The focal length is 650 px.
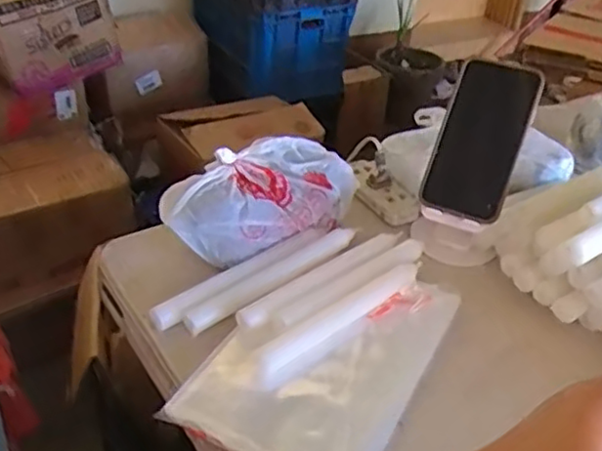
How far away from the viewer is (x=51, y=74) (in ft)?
5.179

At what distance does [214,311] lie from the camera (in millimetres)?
565

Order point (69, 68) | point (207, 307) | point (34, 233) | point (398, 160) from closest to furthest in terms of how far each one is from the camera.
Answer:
point (207, 307) → point (398, 160) → point (34, 233) → point (69, 68)

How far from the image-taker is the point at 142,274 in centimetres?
63.0

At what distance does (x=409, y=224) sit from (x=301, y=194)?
14.9cm

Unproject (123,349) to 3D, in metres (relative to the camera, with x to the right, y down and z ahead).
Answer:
(-0.229, 0.161, 0.832)

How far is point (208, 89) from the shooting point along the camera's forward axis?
225.7cm

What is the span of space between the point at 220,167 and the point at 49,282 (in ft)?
3.164

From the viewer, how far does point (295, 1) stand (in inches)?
80.25

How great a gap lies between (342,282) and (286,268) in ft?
0.176

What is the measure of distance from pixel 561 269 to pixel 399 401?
8.06 inches

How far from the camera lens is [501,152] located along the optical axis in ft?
2.086

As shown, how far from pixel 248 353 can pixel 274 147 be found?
0.781 feet

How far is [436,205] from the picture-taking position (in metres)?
0.649

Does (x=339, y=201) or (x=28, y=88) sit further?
(x=28, y=88)

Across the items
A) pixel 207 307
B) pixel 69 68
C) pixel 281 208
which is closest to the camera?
pixel 207 307

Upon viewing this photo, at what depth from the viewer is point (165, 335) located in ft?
1.841

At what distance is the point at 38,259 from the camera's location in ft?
4.606

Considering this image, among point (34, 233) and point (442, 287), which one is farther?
point (34, 233)

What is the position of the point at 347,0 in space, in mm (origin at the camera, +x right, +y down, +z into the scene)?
(158, -769, 2202)

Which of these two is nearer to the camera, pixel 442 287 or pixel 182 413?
pixel 182 413

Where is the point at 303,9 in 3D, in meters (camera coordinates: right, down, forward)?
(0.008, -0.695, 2.071)

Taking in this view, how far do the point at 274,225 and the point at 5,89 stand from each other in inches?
49.69
